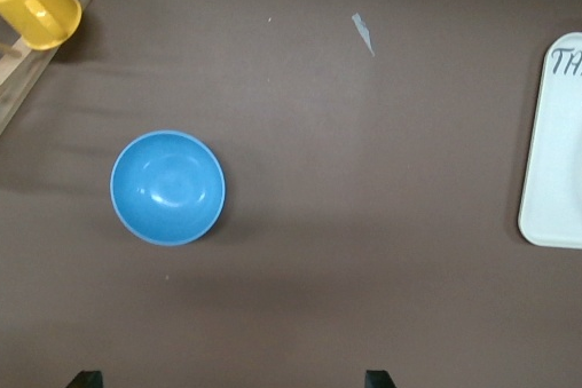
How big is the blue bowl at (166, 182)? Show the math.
True span ≈ 13.7 cm
Edge pixels: (168, 131), (168, 245)
Span in the image = 245 - 131 = 114 px
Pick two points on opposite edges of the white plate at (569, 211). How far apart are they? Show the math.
True span ≈ 26.9 cm
Edge pixels: (572, 33), (572, 247)
Span in the image = 247 - 33 = 214 px
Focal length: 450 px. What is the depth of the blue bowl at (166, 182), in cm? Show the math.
Depth = focal length · true span / span in the image = 450 · 13.7 / 114 = 54.1 cm
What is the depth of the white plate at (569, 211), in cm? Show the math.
Depth = focal length · true span / span in the image = 450 · 26.9 / 214 = 56.6 cm
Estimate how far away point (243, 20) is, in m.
0.539
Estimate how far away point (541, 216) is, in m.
0.570
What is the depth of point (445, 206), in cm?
57.1
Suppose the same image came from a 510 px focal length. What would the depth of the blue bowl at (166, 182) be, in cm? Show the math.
Depth = focal length · true span / span in the image = 510 · 13.7 / 114 = 61.3 cm
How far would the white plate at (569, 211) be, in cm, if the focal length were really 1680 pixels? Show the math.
Depth = focal length · true span / span in the image = 1680 · 26.9 / 214 = 211.2 cm
